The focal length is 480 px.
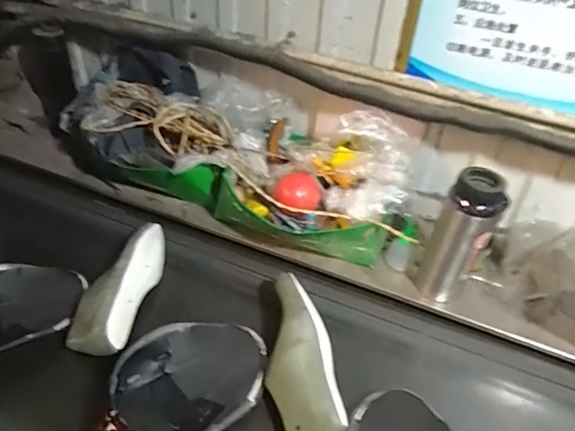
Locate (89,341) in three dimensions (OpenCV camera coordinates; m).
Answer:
(-0.277, 0.177, 0.668)

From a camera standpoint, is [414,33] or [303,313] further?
[414,33]

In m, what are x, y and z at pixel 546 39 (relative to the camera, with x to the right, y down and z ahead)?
(0.370, -0.252, 0.707)

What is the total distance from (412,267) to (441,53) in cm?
36.1

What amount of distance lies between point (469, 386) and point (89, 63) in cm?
132.9

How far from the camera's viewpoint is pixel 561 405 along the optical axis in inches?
28.09

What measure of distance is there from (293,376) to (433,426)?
7.87 inches

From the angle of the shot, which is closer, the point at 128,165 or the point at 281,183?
the point at 281,183

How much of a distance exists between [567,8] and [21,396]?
910 millimetres

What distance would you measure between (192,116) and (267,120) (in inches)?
6.23

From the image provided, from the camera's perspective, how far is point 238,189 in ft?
3.148

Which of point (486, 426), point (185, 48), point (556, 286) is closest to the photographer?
point (486, 426)

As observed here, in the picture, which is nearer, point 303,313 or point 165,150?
point 303,313

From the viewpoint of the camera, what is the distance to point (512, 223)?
91.8 centimetres

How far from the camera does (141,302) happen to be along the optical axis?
29.89 inches

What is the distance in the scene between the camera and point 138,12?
1.214 meters

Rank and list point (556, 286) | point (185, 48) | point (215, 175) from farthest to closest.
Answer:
point (185, 48), point (215, 175), point (556, 286)

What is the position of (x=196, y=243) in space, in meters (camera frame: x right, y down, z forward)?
(-0.177, 0.054, 0.927)

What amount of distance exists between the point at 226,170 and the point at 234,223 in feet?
0.371

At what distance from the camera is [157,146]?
976mm

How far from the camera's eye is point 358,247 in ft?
2.724

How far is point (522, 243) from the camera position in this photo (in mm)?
895

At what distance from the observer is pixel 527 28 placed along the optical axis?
0.707 metres
